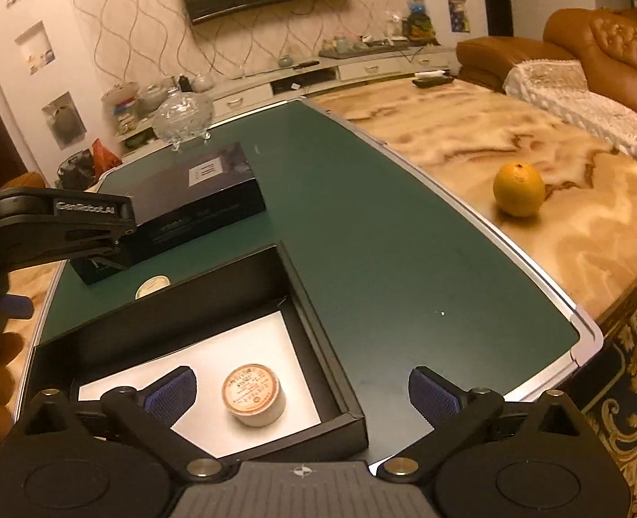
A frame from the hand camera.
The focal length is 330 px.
Question: What is the distance between the camera and the point at (346, 68)?
Answer: Roughly 76.7 inches.

Question: In this picture, how far from the camera is the point at (453, 64)?
Answer: Roughly 85.1 inches.

Question: which is deeper the point at (315, 433) or the point at (266, 431)
Answer: The point at (266, 431).

Question: how far away is the point at (333, 470) from the camera in this shot
Answer: Roughly 2.1 inches.

